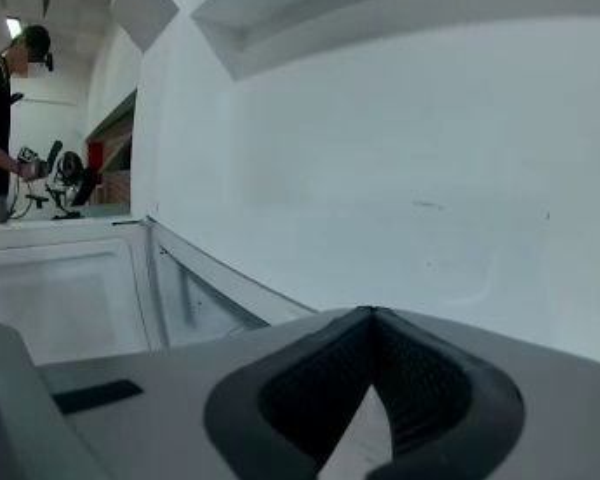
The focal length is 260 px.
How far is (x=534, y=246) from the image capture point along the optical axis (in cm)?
25.8

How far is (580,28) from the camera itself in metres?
0.137

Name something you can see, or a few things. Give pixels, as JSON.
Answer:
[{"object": "door", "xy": [46, 289]}]

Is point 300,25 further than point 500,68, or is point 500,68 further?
point 300,25

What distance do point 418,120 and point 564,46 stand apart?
244 mm

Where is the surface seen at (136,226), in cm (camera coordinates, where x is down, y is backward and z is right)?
(-0.9, -34.7, -21.7)

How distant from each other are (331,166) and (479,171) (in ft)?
0.881

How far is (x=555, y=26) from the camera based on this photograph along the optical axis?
0.526ft

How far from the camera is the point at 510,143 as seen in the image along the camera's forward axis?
0.830 ft

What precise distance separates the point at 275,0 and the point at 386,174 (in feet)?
1.631

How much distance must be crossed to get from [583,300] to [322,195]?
1.518 ft

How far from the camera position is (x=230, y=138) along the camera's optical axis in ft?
2.367

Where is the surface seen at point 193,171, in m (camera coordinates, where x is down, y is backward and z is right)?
(-0.170, -0.692, -0.286)

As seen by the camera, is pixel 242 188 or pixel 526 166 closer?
pixel 526 166

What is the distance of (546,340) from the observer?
263 millimetres

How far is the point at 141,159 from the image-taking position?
29.90 inches

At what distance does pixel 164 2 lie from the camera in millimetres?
525

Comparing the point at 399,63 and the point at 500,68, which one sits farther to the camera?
the point at 399,63
